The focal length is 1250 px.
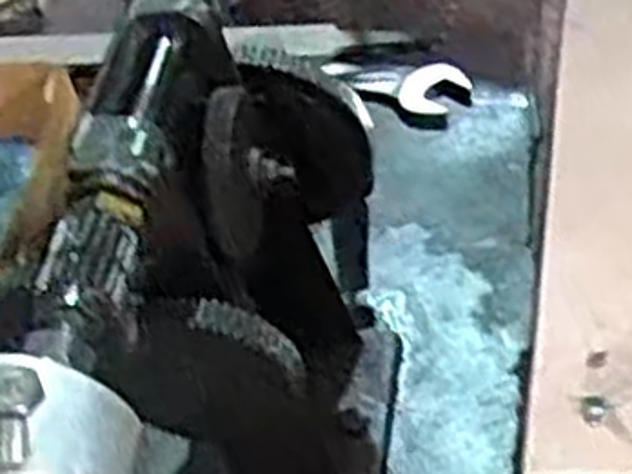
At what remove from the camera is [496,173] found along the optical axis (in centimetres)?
55.0

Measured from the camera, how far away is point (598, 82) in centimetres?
172.4

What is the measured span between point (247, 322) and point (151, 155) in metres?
0.054

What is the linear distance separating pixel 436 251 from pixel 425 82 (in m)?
0.105

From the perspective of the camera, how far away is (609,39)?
1.728 metres

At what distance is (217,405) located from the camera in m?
0.448

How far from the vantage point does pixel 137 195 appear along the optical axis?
12.53 inches

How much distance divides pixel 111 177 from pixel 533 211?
26.3 cm

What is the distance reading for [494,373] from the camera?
0.471 metres

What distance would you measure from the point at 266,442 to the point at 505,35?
0.266 m

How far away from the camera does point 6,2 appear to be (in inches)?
26.11

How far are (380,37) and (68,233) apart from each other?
1.086 ft

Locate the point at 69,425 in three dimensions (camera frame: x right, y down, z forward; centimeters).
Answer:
(-5.0, 3.8, 26.2)

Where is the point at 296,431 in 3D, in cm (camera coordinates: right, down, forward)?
(-0.6, 6.9, 44.8)

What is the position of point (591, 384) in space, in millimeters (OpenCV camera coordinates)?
(262, 140, 1178)

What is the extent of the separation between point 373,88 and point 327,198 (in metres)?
0.164

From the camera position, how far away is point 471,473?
1.444ft

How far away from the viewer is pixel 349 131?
0.423 meters
